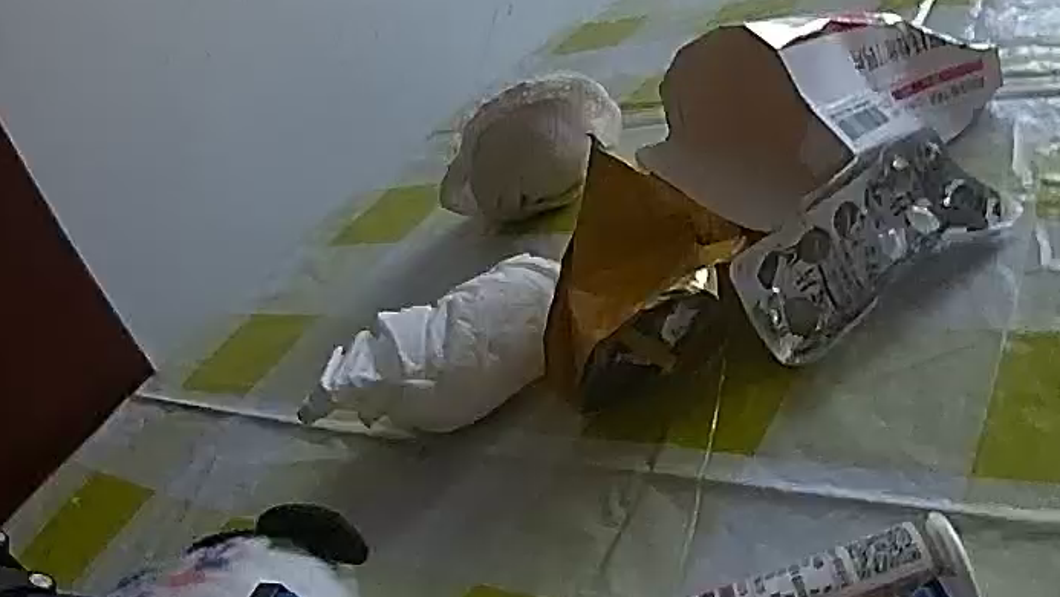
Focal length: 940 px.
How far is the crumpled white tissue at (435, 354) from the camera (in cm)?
28.4
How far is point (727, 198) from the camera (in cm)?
27.7
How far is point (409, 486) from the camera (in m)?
0.280
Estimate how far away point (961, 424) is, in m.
0.220
